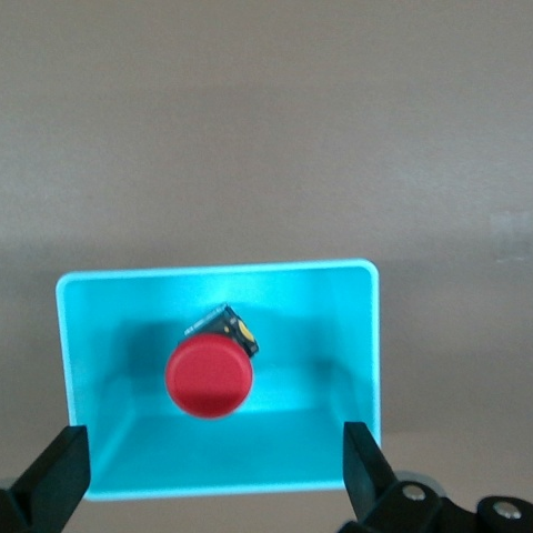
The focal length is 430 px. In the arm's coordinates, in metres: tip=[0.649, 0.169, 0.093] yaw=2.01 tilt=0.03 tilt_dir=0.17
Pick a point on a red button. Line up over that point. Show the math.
Red button: pixel (209, 371)
Where the gripper would land: (222, 404)
Offset right in the image ≈ -0.006 m
Offset up in the image ≈ 0.016 m
Image right, in the arm's axes = (cos(yaw), sin(yaw)) = (cos(2.01), sin(2.01)) = (-0.425, 0.905)
Image up, in the arm's axes = (-sin(yaw), cos(yaw)) = (-0.905, -0.425)
Move = offset right · image right + offset up · image up = -0.006 · (-0.425, 0.905) + 0.016 · (-0.905, -0.425) = (-0.012, -0.012) m
Goal = tip + move = (0.649, 0.169) + (-0.012, -0.012) = (0.637, 0.157) m
Distance to move = √((-0.012)² + (-0.012)²) = 0.017 m
Already lined up (within 0.02 m)? 0.017 < 0.02, so yes
